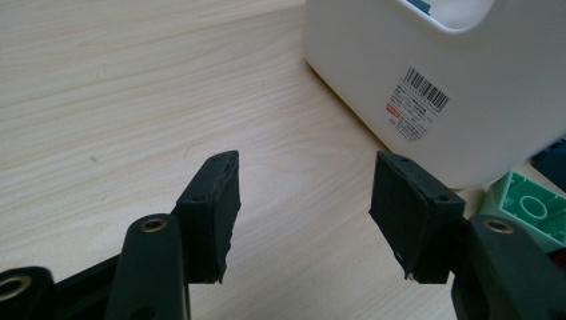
From this vantage point, how far off is the surface at (x=434, y=278) in mm?
Answer:
~77 mm
Length of the straight line joining the surface at (x=434, y=278) and the surface at (x=443, y=58) in mm?
Answer:
~91 mm
Depth to the surface at (x=191, y=31), please. I need it in mm.
Answer:
~249 mm
Depth of the surface at (x=282, y=90) minus depth of the surface at (x=150, y=124) in mm?
Answer:
~28 mm
How much farther off is the surface at (x=159, y=112) than the surface at (x=443, y=58) in mm?
Answer:
~73 mm
how far is the surface at (x=159, y=112) from the surface at (x=191, y=31) in real life
I need it in mm.
Answer:
~97 mm
Find the distance between the surface at (x=355, y=191) and the camera. I need it in mm.
Answer:
~172 mm
